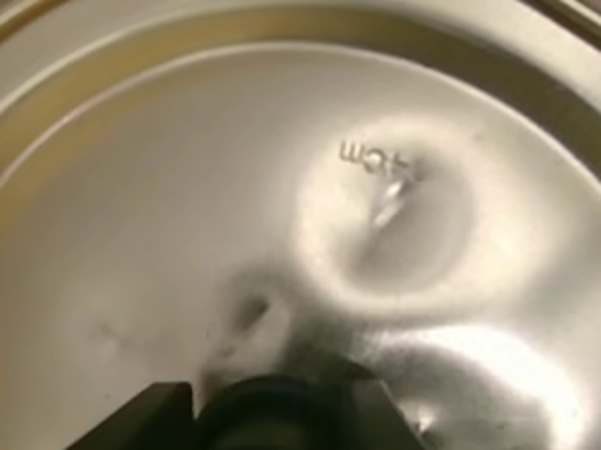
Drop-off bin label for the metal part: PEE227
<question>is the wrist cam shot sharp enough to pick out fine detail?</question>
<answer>No, it's soft and blurry, so fine detail is hard to make out.</answer>
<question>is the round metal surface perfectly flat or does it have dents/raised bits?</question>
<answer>not flat, has dimples and raised bits</answer>
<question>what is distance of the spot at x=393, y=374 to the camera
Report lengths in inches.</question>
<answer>5.3 in</answer>
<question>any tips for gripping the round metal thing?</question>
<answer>Hold it gently by the rim, since the thin metal could dent and the smooth surface may be slippery.</answer>
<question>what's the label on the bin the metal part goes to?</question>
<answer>PEE227</answer>
